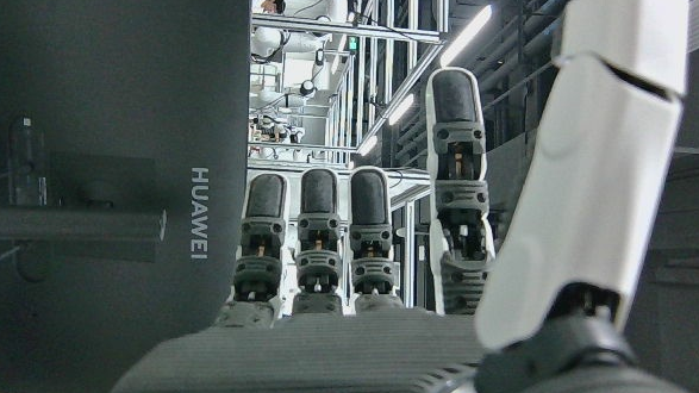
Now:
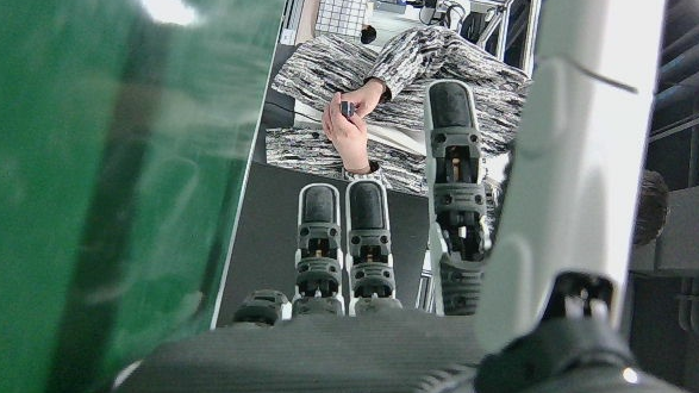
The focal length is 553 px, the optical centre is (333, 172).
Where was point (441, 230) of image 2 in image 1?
moved
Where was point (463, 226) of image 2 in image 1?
moved
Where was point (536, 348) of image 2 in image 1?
on the gripper
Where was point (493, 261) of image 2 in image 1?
on the gripper
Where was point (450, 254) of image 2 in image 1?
moved
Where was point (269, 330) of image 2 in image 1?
on the gripper
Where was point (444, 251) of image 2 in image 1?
moved
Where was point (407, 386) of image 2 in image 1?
on the gripper
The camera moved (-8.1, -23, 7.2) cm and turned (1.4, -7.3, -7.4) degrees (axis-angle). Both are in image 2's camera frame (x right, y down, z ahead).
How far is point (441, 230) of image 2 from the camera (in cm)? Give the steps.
In image 1: it moved, so can't triangulate
Depth by eye ≈ 17.9 cm
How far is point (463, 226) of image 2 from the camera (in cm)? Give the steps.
In image 1: it moved, so can't triangulate
Depth by eye ≈ 17.6 cm
